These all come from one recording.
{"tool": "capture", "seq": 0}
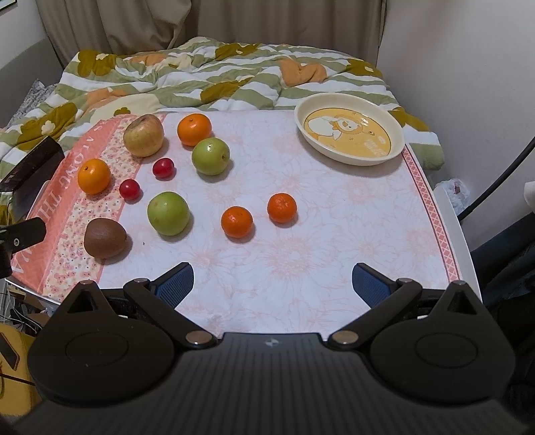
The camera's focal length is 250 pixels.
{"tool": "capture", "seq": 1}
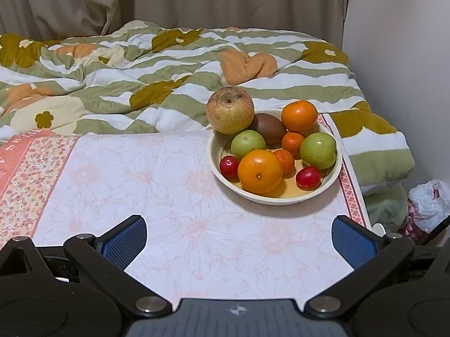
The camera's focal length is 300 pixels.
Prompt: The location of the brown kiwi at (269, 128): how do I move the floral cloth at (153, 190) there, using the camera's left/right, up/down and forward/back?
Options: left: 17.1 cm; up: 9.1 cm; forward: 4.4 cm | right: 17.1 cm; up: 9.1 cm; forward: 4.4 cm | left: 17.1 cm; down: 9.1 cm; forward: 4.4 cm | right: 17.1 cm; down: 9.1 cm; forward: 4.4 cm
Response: right: 17.1 cm; up: 9.1 cm; forward: 4.4 cm

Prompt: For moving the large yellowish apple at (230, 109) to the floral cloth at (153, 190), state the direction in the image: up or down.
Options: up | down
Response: down

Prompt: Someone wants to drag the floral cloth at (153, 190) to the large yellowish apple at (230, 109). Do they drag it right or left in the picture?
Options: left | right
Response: right

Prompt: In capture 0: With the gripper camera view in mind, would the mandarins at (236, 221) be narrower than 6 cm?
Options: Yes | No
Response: Yes

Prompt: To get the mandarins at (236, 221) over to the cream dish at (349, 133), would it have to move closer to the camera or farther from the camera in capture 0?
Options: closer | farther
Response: farther

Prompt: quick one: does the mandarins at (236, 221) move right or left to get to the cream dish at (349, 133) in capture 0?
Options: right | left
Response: right

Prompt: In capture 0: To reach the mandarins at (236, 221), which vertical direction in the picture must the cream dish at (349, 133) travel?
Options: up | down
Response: down

